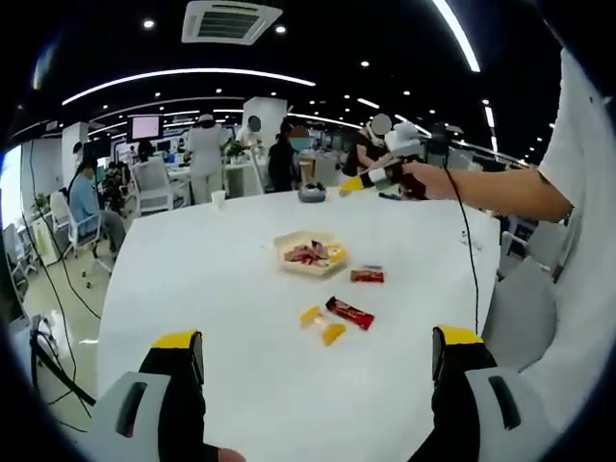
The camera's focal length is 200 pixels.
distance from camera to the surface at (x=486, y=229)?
Around 31.6 in.
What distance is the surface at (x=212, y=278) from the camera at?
It's roughly 17.0 in from the lens.
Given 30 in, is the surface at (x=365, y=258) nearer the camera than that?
yes
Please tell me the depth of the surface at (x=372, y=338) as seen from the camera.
Maybe 12.2 in.
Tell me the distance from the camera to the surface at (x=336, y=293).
Estimated at 16.4 in.
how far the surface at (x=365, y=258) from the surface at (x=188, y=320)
That's roughly 17.9 in.
